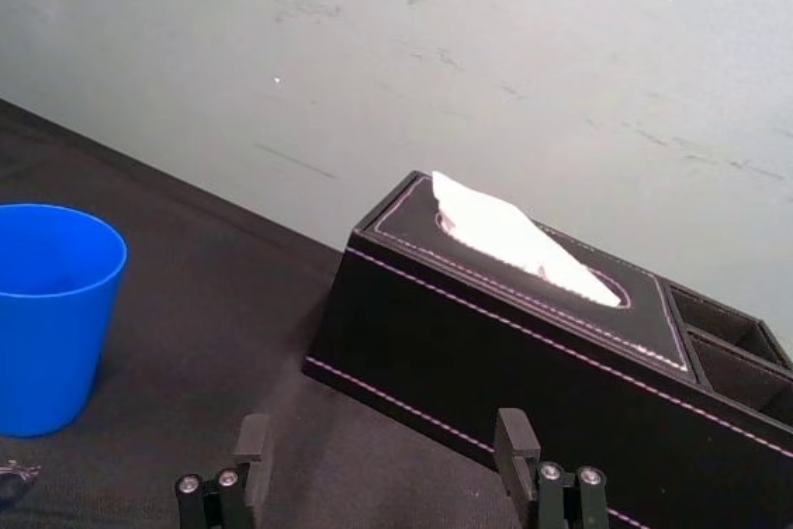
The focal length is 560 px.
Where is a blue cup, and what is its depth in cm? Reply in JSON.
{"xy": [31, 270], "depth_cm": 24.2}
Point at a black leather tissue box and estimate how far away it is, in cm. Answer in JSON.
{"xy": [662, 390], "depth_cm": 24.5}
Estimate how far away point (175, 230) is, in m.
0.40
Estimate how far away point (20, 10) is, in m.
0.77
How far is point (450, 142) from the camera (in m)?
0.64
